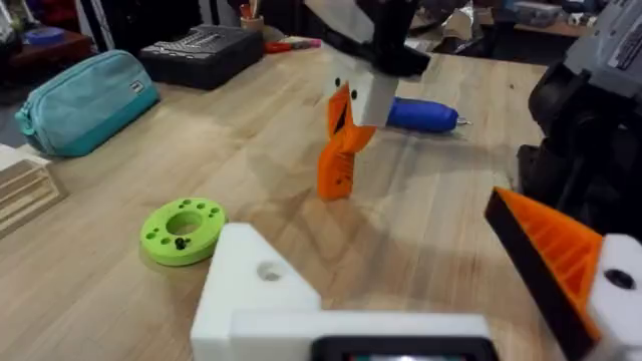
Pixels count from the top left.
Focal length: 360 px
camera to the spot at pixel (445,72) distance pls Roughly 0.775 metres from the viewpoint.
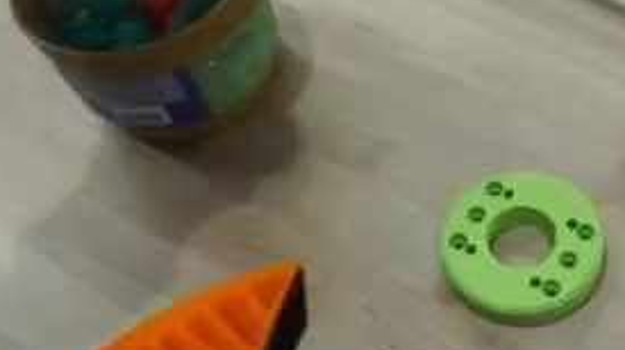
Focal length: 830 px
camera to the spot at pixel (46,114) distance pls Roughly 0.593 metres from the viewpoint.
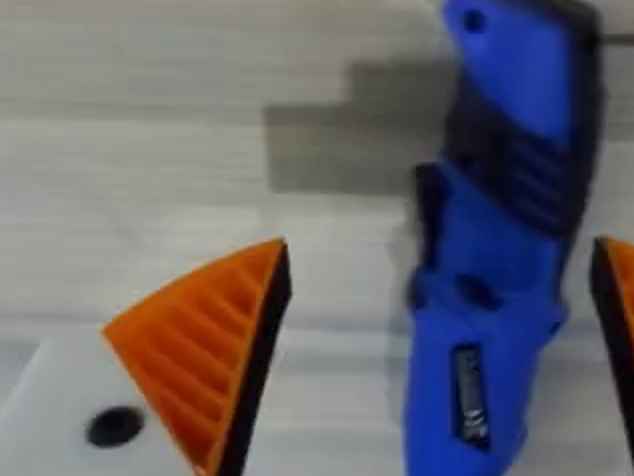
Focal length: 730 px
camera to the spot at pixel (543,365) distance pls Roughly 0.285 metres from the viewpoint.
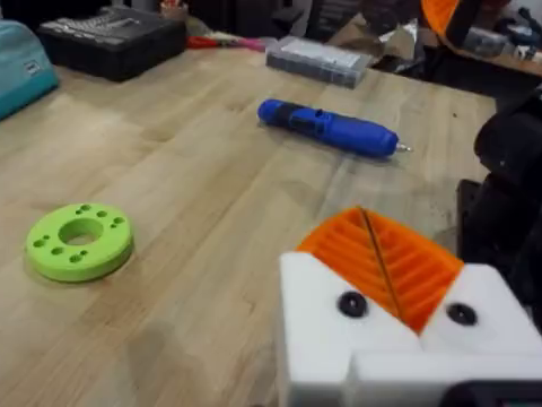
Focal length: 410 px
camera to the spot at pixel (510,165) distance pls Roughly 0.334 metres from the viewpoint.
